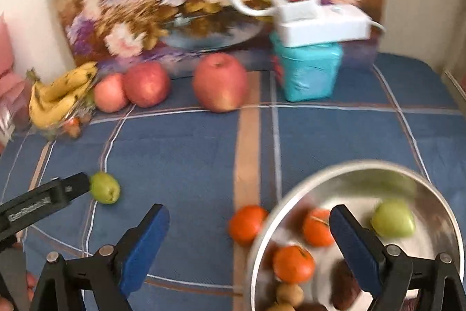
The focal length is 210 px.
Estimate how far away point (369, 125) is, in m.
0.25
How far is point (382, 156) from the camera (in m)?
0.22
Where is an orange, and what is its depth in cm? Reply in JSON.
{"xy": [245, 224], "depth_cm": 16.6}
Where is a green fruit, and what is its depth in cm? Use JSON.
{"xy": [393, 220], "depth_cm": 15.1}
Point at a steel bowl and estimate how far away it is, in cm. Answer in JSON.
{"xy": [360, 184], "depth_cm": 18.9}
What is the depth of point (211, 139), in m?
0.25
